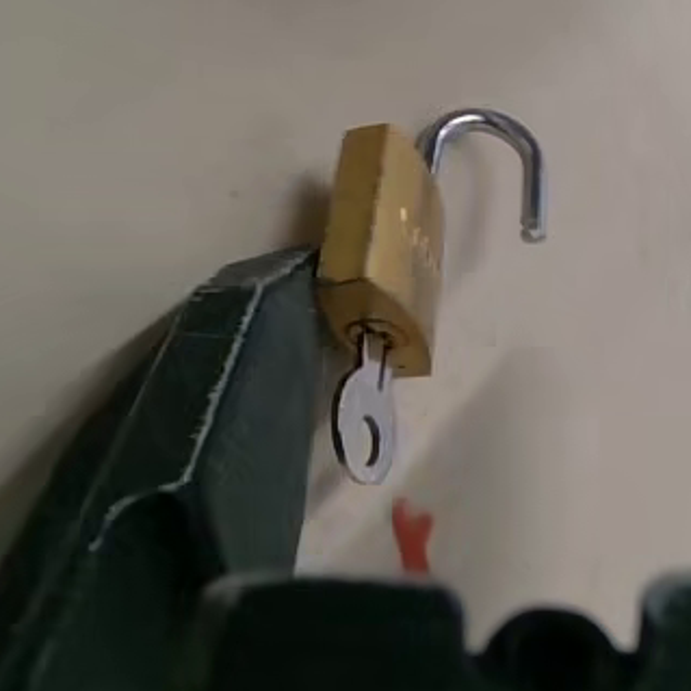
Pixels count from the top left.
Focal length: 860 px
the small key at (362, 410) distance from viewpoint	0.10 m.
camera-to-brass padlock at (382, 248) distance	0.10 m.
